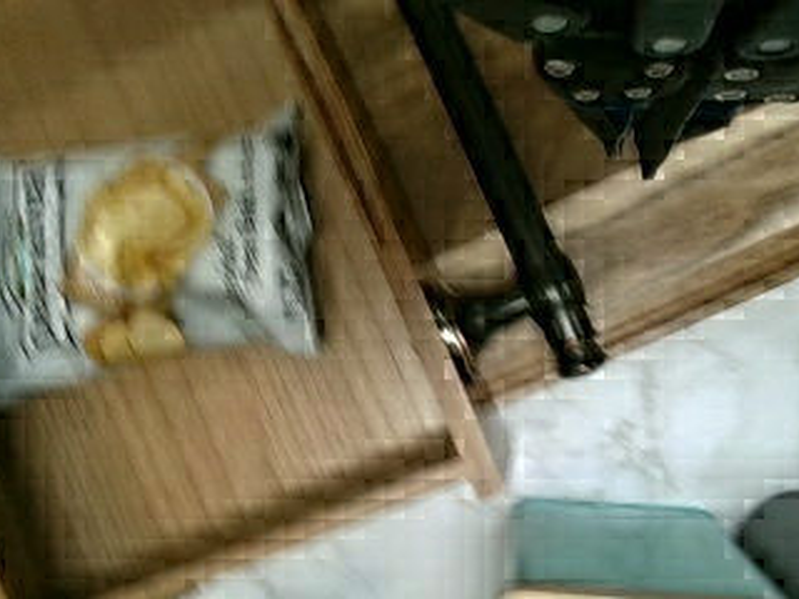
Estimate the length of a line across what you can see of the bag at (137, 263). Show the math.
Physical span ≈ 10.4 cm
Edge pixels: (119, 148), (152, 357)
Apparent span = √((152 − 119)² + (357 − 148)²) = 212 px
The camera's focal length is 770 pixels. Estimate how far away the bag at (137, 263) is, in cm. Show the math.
Depth = focal length × physical span ÷ apparent span = 770 × 10.4 ÷ 212 = 37.8 cm
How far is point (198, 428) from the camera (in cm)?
40.8
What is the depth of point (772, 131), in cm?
41.0
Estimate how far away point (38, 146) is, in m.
0.420
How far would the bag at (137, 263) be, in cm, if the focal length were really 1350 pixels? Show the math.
Depth = focal length × physical span ÷ apparent span = 1350 × 10.4 ÷ 212 = 66.2 cm
